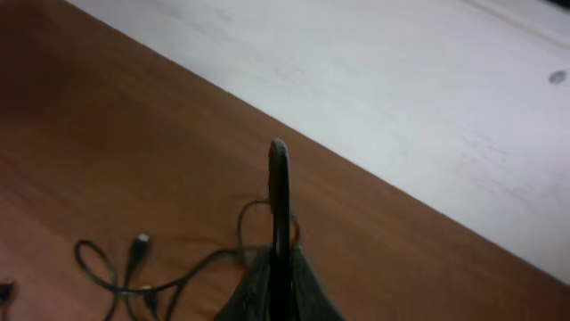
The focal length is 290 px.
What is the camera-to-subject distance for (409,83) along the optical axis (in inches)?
19.36

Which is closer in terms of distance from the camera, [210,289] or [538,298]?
[210,289]

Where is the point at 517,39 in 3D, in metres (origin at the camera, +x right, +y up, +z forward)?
(0.322, 0.163, 0.392)

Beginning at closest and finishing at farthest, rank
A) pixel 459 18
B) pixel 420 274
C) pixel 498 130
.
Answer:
pixel 459 18, pixel 498 130, pixel 420 274

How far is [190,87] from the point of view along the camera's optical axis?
665 mm

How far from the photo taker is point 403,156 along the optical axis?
0.589 m

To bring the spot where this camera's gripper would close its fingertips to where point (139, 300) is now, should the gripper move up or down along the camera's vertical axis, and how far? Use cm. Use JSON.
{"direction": "down", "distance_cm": 15.7}

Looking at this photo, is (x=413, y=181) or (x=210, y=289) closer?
(x=210, y=289)

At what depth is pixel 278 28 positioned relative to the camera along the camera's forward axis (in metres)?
0.530

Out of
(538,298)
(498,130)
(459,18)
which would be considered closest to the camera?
(459,18)

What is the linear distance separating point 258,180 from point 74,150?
1.069ft

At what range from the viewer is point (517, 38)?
39.1 centimetres

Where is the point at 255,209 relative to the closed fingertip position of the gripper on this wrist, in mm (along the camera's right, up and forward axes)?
(-49, -56, 428)

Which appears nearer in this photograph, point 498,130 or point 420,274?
point 498,130

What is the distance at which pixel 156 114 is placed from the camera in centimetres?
59.2

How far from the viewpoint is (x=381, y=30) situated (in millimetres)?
458

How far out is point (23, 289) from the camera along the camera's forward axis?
365 mm

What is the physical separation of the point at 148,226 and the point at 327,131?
394mm

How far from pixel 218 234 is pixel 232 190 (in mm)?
88

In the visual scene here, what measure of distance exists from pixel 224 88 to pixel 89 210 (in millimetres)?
379

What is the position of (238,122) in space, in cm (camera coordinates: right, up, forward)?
(-9.8, 8.1, 64.0)

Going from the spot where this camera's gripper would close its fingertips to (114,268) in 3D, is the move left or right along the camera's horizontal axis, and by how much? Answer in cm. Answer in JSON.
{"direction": "left", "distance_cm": 23.8}

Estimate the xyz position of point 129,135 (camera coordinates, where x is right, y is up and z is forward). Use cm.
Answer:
(-28.9, 4.4, 54.3)

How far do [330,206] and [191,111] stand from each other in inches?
13.97

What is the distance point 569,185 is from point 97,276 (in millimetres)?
753

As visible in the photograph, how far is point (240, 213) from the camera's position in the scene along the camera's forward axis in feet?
1.670

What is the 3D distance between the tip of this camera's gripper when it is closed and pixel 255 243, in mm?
406
